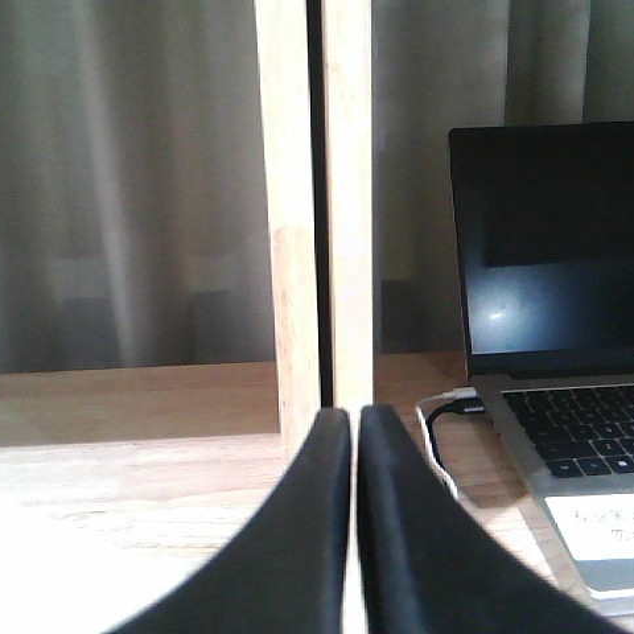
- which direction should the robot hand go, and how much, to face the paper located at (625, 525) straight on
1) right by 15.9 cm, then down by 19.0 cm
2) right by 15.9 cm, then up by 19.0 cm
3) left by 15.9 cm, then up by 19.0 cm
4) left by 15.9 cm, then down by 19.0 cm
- 1
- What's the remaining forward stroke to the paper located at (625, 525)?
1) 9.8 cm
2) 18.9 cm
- 2
